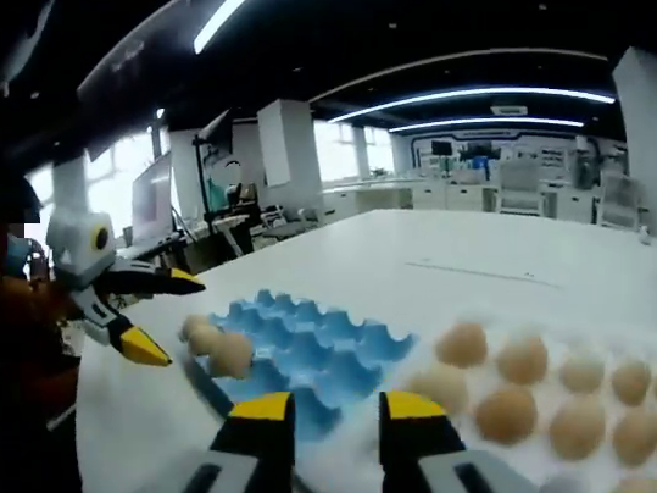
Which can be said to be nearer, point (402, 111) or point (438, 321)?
point (438, 321)

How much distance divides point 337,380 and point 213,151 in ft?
6.418

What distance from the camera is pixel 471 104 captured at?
16.118 ft

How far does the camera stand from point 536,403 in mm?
97

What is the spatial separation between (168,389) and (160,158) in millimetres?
680

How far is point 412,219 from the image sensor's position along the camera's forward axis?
0.894m

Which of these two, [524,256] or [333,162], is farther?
[333,162]

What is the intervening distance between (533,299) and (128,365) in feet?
1.875

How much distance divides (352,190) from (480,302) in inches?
122.68

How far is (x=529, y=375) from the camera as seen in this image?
4.50 inches

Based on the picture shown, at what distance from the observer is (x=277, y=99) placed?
4.111 metres

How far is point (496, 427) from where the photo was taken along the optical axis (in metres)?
0.091

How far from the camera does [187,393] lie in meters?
0.202

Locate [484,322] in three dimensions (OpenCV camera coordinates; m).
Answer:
(0.145, 0.068, 0.199)

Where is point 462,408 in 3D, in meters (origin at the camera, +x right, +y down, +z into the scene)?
(0.080, 0.094, 0.114)

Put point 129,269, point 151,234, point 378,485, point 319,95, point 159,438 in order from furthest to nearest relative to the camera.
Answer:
1. point 319,95
2. point 151,234
3. point 129,269
4. point 159,438
5. point 378,485

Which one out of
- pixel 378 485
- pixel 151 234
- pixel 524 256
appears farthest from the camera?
pixel 151 234

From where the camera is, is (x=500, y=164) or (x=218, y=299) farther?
(x=500, y=164)

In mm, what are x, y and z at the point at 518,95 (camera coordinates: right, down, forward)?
(4109, -3529, 3763)

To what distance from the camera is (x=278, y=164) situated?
433.9cm

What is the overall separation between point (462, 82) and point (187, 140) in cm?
524.9

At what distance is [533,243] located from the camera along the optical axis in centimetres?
47.2

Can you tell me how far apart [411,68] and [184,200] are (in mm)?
4529
